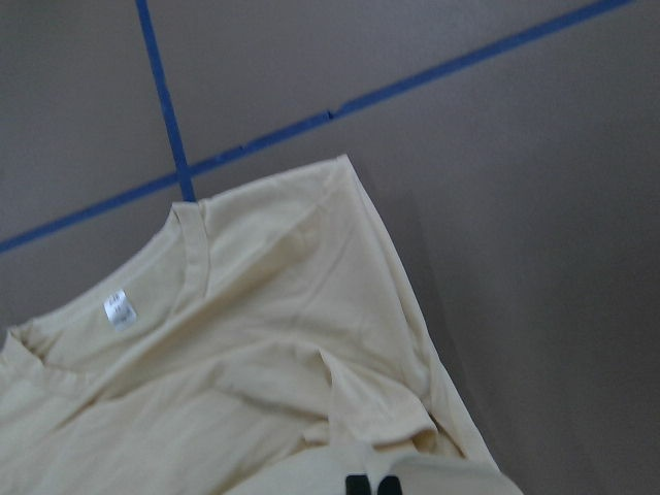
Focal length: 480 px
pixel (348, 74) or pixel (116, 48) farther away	pixel (116, 48)
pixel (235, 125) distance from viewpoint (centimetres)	38.4
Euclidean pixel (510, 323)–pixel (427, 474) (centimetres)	13.5
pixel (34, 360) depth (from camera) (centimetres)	38.2
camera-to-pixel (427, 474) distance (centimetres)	21.0
